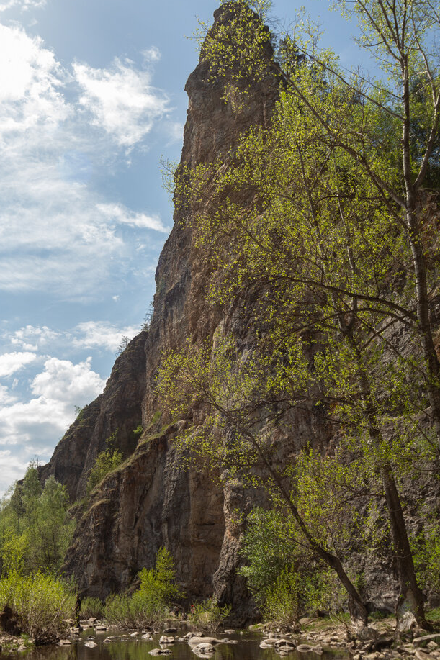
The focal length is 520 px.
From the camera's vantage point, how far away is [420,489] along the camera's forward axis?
21.6m

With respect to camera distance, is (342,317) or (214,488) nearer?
(342,317)

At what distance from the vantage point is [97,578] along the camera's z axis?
62370mm

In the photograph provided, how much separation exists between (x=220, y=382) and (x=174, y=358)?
311cm

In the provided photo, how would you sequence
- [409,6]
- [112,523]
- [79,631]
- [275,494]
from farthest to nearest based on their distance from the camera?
1. [112,523]
2. [79,631]
3. [275,494]
4. [409,6]

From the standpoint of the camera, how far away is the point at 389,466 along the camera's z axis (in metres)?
17.1

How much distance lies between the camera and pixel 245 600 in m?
37.2

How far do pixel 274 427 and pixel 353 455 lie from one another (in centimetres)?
928

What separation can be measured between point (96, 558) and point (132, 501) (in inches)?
324

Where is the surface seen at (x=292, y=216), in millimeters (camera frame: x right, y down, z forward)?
(2748, -4324, 19885)

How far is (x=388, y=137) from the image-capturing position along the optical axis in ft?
106

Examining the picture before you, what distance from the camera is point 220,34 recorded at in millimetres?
17978

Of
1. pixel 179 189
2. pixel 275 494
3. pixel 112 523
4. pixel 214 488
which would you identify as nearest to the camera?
pixel 179 189

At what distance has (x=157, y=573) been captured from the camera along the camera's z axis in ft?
159

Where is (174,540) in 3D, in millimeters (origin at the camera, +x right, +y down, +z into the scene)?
(-4642, 21399, 52895)

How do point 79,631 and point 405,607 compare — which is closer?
point 405,607

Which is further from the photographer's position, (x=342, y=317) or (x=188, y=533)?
(x=188, y=533)

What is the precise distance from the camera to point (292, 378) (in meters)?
19.1

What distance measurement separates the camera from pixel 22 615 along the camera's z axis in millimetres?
25782

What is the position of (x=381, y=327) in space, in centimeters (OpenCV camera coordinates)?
(812, -15, 2665)

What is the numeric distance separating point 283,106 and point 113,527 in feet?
184

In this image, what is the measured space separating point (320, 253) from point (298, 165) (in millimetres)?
3983

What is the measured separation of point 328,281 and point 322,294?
3.05ft
